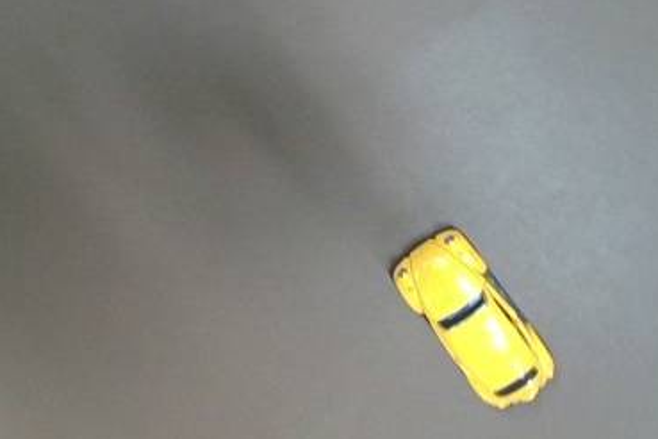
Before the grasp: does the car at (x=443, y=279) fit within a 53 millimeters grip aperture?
Yes.
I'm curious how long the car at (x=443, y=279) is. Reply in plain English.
Estimated 104 millimeters.
